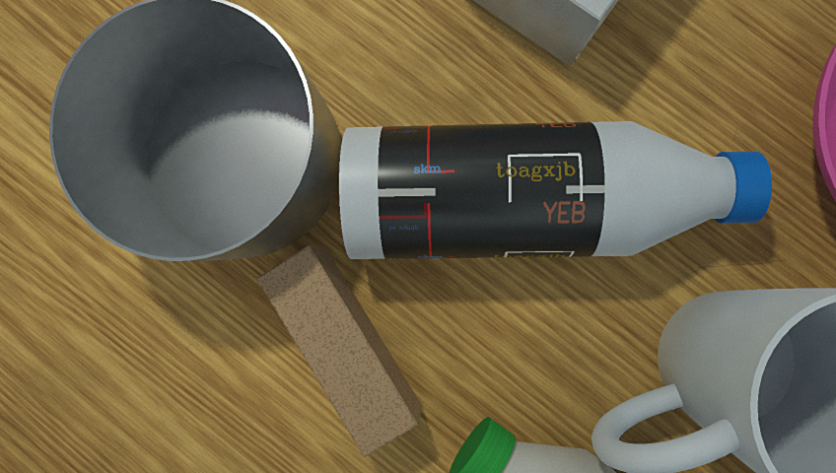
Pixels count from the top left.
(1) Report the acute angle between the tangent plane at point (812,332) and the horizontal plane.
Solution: about 86°
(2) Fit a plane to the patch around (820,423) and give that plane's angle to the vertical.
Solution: about 4°
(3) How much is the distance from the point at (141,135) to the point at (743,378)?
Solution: about 27 centimeters
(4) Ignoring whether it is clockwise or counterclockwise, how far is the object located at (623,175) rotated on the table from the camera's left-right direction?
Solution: about 1°
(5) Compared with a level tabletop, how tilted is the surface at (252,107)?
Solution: about 0°
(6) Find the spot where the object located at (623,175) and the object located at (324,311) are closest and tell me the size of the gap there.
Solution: about 1 centimeter
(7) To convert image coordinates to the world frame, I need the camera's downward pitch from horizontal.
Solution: about 86°
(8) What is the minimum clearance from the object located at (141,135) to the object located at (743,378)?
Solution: about 14 centimeters
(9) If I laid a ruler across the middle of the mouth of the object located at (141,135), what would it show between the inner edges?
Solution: about 10 centimeters
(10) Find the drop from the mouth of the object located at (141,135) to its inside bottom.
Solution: about 7 centimeters
